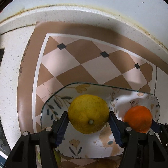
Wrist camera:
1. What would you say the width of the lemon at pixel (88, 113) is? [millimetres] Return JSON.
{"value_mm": 53}
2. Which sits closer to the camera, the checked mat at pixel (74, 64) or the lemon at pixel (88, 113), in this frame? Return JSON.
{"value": "lemon"}
